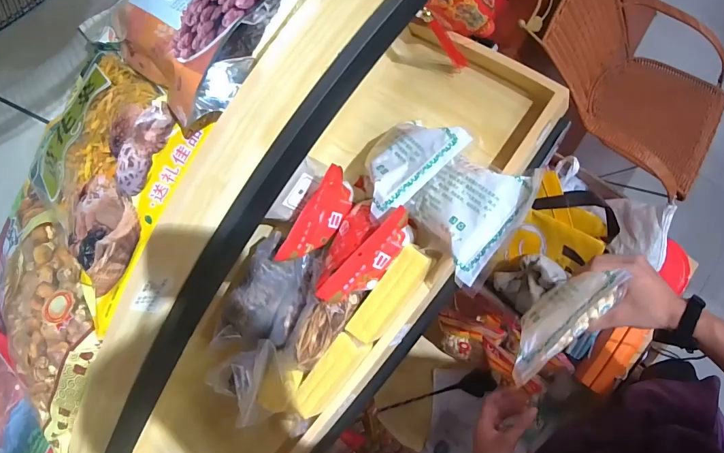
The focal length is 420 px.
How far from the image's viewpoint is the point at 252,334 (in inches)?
25.28

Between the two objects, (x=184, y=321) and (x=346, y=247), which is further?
(x=346, y=247)

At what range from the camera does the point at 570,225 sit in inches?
26.00

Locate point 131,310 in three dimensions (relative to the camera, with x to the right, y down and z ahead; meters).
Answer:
(-0.198, 0.070, 0.313)

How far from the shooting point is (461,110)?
0.659 meters

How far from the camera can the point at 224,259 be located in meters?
0.347

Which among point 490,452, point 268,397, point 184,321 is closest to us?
point 184,321

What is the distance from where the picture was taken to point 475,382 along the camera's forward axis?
908 mm

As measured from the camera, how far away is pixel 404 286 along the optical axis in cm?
55.9

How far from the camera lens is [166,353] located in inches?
14.17

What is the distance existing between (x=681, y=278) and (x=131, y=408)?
87.1 cm

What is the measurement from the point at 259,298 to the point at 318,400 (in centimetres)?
17.8

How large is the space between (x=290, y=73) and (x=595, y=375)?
0.747 m

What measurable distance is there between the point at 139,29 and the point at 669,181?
1.157 m

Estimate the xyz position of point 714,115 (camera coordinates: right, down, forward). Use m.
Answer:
(1.104, -0.361, 0.934)

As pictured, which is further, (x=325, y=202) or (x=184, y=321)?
(x=325, y=202)

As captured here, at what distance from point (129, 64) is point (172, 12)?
0.090 metres

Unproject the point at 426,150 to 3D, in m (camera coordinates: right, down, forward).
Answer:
(0.080, -0.093, 0.507)

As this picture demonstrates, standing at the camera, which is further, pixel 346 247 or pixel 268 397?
pixel 268 397

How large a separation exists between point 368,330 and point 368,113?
0.386 meters

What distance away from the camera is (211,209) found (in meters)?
0.321

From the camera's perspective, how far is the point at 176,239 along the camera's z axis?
0.308m

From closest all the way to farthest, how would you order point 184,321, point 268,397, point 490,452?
1. point 184,321
2. point 490,452
3. point 268,397
